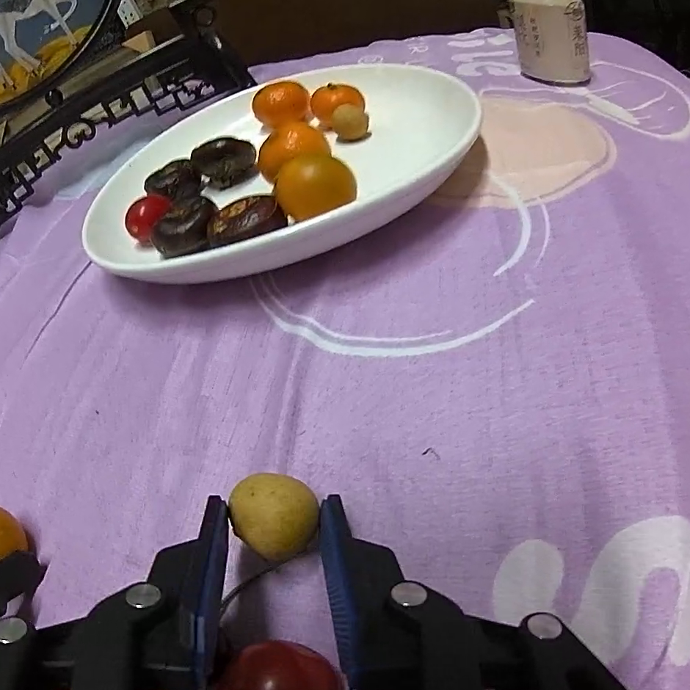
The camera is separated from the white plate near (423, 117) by 23.8 cm.
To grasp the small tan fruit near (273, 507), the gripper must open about 2.6 cm.
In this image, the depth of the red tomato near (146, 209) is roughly 24.2 cm.
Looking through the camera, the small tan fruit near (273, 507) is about 11.8 cm away.
